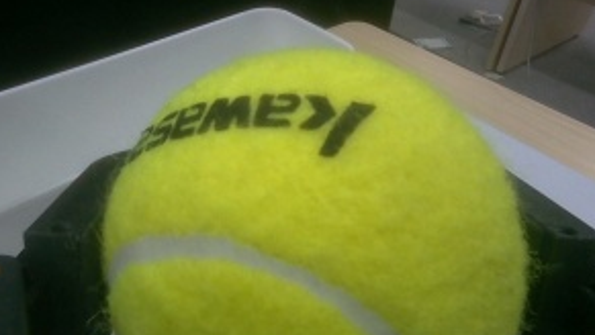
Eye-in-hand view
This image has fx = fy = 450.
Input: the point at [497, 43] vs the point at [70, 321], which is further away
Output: point at [497, 43]
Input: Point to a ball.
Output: [315, 229]
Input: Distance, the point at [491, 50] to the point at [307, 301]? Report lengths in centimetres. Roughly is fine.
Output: 186
